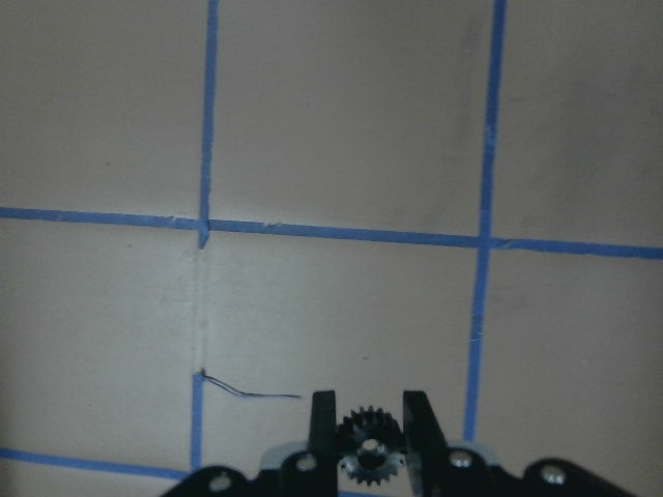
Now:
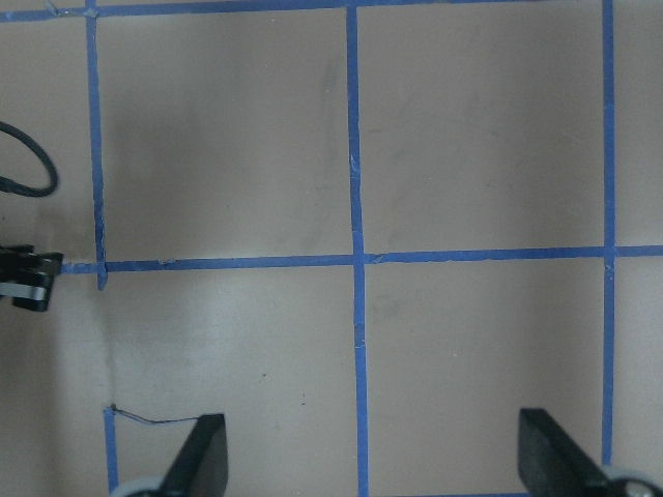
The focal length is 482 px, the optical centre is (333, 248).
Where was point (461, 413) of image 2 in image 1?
[581, 426]
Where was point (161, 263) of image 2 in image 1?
[266, 226]
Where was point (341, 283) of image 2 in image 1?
[461, 267]
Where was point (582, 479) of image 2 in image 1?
on the gripper
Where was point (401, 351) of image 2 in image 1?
[520, 349]
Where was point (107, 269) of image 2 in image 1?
[210, 227]
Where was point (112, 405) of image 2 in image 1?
[202, 371]
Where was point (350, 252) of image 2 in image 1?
[475, 233]
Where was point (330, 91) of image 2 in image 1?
[473, 51]
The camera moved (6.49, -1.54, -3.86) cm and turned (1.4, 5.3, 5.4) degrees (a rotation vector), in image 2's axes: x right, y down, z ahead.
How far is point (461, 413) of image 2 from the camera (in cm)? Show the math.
In image 1: (581, 426)
Lens distortion: small
Without the rotation = (581, 426) rotated by (-1.4, -5.3, -5.4) degrees = (544, 410)
Parallax in x = 544 - 461 = 83 px
Pixels from centre = 544 - 333 = 211 px
Depth = (focal length * move right - pixels from centre * move ahead) / parallax = (482 * 6.49 - 211 * (-3.86)) / 83 = (3128.18 - (-814.46)) / 83 = 3942.64 / 83 = 47.5 cm
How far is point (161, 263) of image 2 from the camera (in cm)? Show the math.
In image 1: (266, 226)
Lens distortion: small
Without the rotation = (266, 226) rotated by (-1.4, -5.3, -5.4) degrees = (219, 246)
Parallax in x = 219 - 161 = 58 px
Pixels from centre = 219 - 333 = -114 px
Depth = (focal length * move right - pixels from centre * move ahead) / parallax = (482 * 6.49 - (-114) * (-3.86)) / 58 = (3128.18 - 440.04) / 58 = 2688.14 / 58 = 46.3 cm
